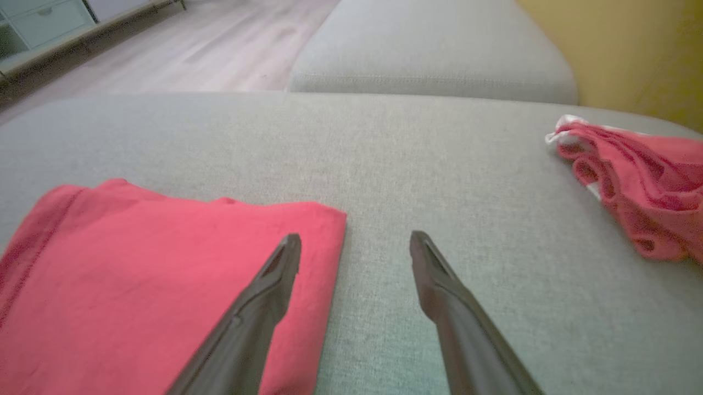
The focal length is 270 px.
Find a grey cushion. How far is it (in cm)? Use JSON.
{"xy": [467, 48], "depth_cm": 49.1}
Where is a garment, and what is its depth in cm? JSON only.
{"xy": [638, 169], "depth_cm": 17.6}
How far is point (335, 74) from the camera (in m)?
0.498
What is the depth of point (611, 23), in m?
0.424
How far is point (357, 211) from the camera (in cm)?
21.3
